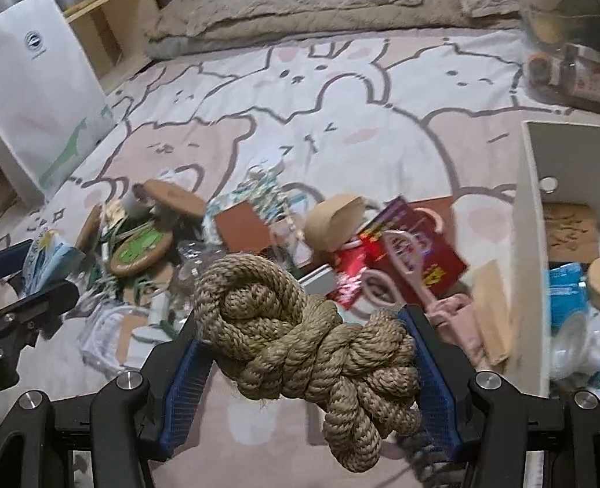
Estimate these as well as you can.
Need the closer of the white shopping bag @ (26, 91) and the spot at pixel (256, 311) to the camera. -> the spot at pixel (256, 311)
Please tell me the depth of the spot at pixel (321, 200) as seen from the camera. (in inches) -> approx. 16.5 inches
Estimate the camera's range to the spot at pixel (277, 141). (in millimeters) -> approx. 531 millimeters
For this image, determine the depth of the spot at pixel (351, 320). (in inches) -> approx. 11.9 inches
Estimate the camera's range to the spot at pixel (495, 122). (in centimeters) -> approx. 43.2 centimeters
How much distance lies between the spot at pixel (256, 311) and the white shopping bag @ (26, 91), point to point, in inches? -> approx. 26.8 inches
